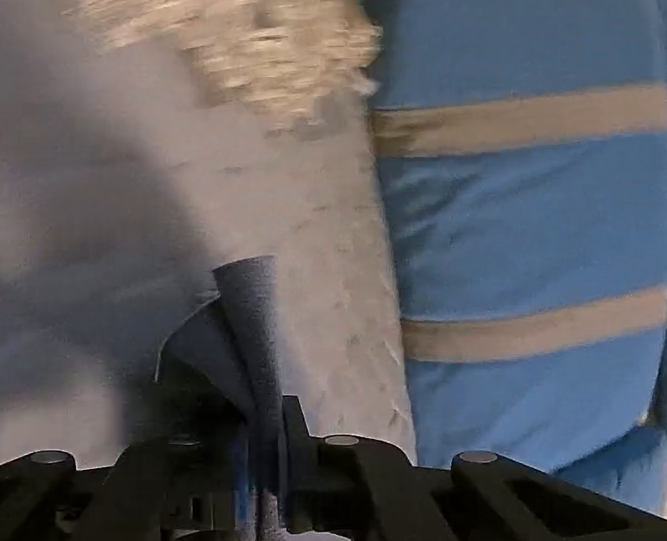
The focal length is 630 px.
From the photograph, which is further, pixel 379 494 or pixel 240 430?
pixel 240 430

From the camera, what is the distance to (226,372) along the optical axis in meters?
0.12

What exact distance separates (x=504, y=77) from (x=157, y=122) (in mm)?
410

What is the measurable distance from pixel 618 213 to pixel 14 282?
56.9 centimetres

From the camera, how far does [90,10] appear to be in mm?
137

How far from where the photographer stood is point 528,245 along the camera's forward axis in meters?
0.55

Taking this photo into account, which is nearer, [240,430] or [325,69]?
[240,430]

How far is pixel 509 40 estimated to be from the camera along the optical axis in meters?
0.49

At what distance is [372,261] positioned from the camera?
1.651ft

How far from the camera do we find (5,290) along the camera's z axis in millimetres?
110

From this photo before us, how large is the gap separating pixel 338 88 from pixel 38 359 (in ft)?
1.17

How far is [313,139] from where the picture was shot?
364mm

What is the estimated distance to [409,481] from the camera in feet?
0.30

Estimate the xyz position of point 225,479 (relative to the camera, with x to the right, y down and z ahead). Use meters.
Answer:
(-0.018, 0.036, 0.102)

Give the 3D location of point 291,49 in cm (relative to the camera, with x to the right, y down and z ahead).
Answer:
(-1.9, -10.7, 28.9)

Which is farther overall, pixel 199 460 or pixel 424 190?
pixel 424 190

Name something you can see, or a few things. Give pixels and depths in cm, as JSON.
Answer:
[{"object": "shaggy cream fringe", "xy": [229, 36], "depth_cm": 21.8}, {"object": "blue pillow", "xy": [530, 222], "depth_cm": 54.7}]

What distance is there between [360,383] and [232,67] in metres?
0.25
